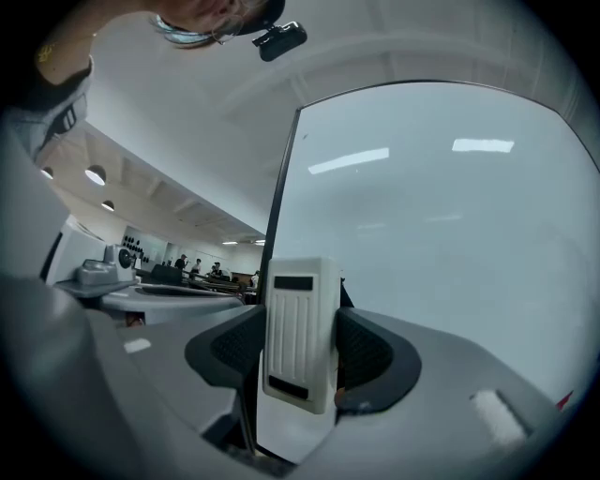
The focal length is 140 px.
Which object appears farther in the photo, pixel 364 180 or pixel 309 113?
pixel 309 113

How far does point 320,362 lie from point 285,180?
0.33 m

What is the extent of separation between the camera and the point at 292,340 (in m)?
0.08

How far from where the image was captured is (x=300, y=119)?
1.325ft

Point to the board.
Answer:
[442, 216]

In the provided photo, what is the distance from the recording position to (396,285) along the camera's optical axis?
0.16 metres

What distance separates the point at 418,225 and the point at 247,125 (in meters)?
3.41

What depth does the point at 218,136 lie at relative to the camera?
2.19m

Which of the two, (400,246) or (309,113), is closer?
(400,246)

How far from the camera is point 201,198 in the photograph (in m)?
2.02

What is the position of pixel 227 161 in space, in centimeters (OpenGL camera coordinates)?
(-152.0, 154.6, -251.6)

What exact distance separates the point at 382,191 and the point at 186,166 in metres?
2.64

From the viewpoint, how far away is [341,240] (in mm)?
215

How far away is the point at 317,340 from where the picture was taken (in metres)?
0.08

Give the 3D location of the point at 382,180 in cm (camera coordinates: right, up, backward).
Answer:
(14.0, 9.7, -21.5)

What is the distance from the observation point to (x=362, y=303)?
17.4 centimetres

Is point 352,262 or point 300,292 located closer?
point 300,292

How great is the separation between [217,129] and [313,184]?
10.420ft
